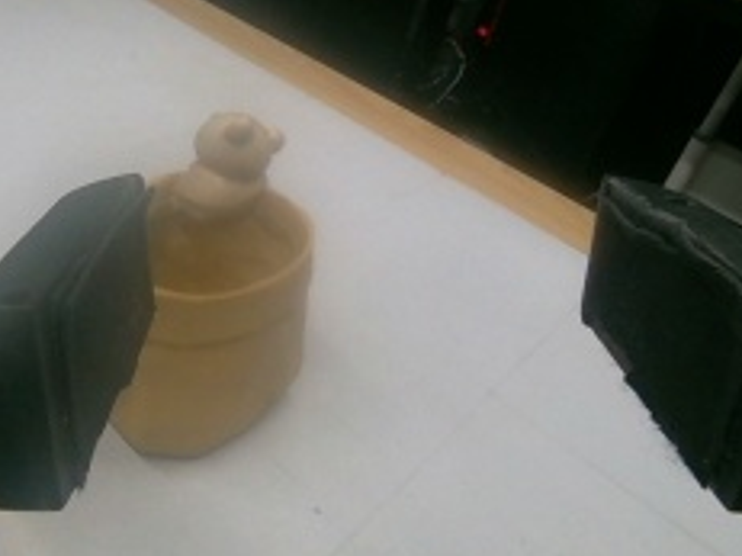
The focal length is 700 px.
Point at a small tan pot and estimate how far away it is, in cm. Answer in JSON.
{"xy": [216, 371], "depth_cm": 22.1}
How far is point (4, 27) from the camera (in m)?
0.508
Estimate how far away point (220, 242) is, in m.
0.251
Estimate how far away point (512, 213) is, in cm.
44.2
